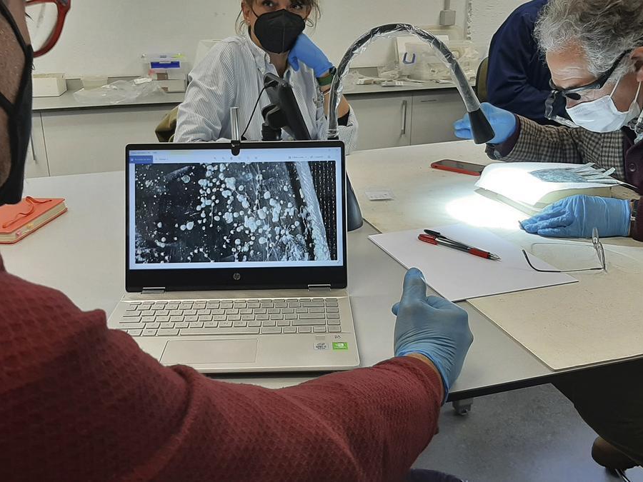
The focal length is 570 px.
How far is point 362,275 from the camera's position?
113cm

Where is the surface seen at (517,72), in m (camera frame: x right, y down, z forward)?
(0.94, -0.81, 2.79)

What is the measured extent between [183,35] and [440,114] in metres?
1.67

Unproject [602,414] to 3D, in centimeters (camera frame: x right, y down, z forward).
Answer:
(59, 36, 122)

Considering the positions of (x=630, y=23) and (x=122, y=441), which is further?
(x=630, y=23)

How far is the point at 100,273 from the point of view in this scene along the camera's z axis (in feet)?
3.72

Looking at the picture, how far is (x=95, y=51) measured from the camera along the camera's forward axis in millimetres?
3400

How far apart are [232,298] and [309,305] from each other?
144 mm

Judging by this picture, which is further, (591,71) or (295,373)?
(591,71)

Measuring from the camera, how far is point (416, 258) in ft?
3.89

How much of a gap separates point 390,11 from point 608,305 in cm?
324

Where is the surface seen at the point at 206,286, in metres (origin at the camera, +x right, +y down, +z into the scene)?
(-0.22, 0.09, 1.05)

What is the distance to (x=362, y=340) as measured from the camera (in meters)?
0.91

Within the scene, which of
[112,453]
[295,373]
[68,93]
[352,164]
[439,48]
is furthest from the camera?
[68,93]

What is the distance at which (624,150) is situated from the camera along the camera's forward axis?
5.71 feet

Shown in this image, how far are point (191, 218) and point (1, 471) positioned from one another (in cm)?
73

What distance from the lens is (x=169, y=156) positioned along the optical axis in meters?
1.06

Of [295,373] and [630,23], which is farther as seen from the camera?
[630,23]

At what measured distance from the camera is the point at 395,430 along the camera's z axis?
64 centimetres

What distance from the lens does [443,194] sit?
5.28 ft

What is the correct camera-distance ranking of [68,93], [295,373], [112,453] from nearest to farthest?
[112,453] → [295,373] → [68,93]

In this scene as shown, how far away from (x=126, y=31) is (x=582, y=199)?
297cm

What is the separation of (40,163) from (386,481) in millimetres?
2976
